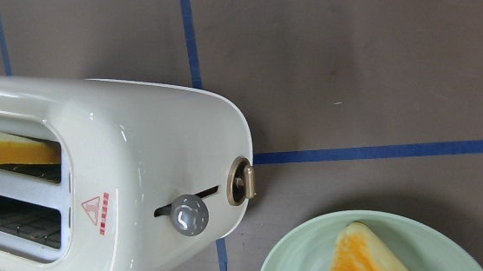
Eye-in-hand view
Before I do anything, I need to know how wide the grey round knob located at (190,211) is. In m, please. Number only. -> 0.023
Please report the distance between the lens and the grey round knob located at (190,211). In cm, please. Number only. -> 23.8
